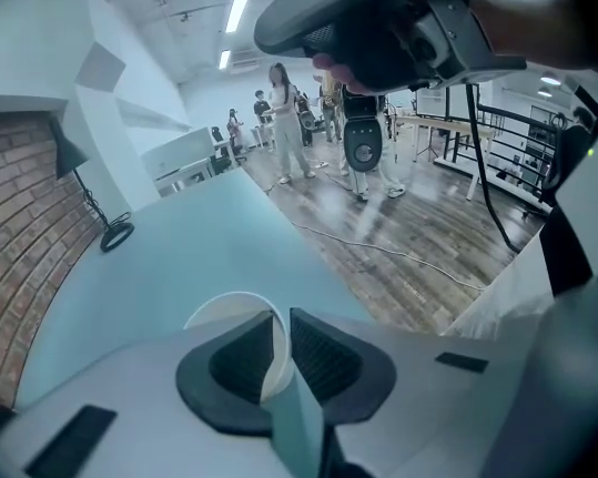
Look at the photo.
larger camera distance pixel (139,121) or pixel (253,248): Pixel (139,121)
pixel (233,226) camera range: 34.1 cm
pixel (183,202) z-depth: 51.9 cm
